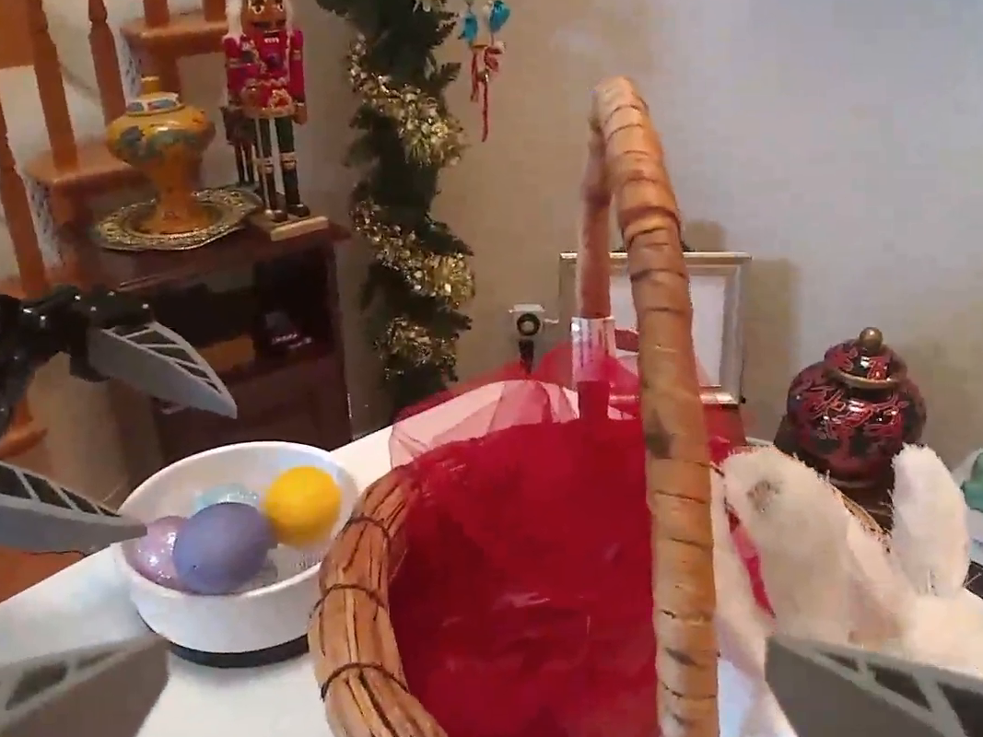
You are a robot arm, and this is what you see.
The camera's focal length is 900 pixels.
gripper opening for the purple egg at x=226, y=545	4.7 centimetres.
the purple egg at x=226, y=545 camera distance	41.4 centimetres.
